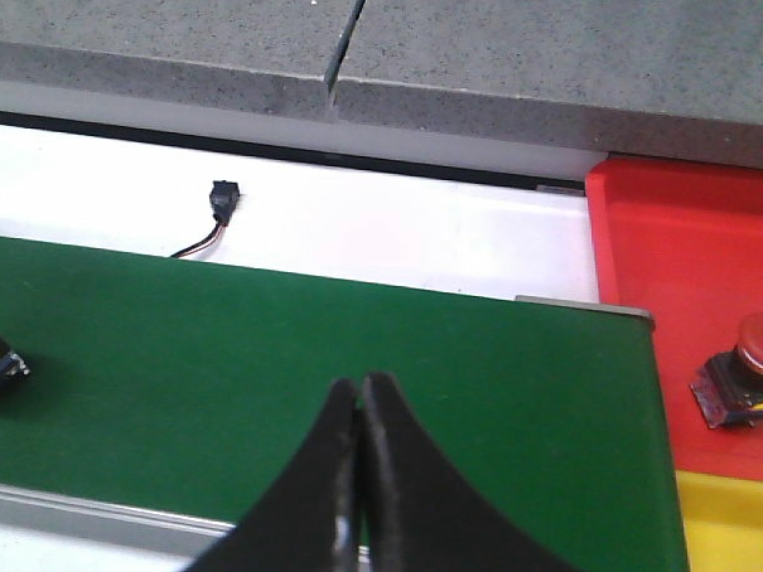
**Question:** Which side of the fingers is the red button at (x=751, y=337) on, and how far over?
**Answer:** About 210mm right, I think.

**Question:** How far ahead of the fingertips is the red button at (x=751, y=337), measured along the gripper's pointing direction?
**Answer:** 207mm forward.

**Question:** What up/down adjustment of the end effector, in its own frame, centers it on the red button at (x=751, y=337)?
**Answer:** Move 89mm down.

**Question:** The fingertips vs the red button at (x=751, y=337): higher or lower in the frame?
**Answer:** In the frame, the fingertips appear lower than the red button at (x=751, y=337).

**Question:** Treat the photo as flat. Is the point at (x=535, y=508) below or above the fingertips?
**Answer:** In the photo, the point at (x=535, y=508) is below the fingertips.

